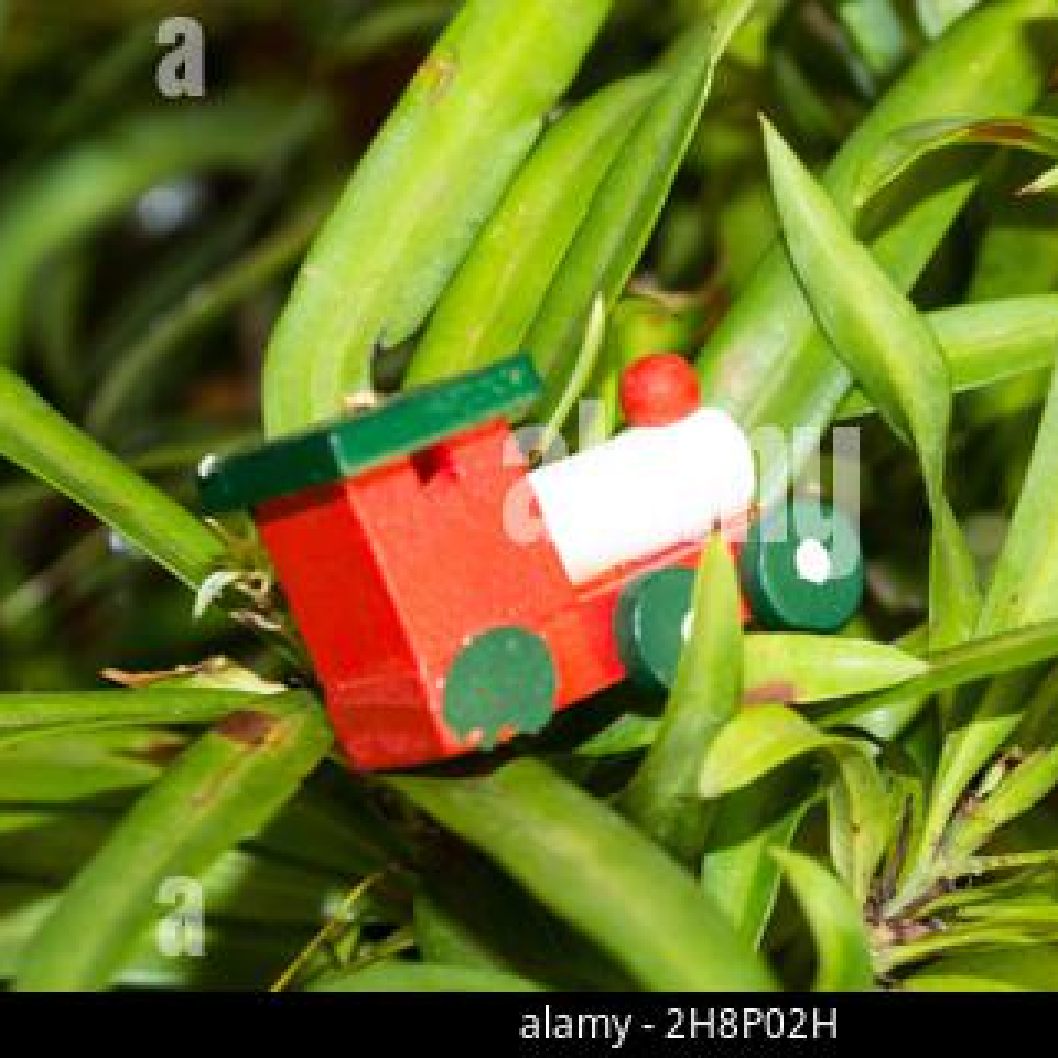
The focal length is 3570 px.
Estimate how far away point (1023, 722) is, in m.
0.34
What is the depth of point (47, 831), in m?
0.38
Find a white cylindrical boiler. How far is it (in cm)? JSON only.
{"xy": [646, 490], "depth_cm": 32.3}
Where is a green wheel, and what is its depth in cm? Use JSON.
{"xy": [805, 567], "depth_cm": 32.5}
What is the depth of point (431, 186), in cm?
35.2
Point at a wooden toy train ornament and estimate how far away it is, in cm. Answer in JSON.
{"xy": [517, 553], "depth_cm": 31.6}
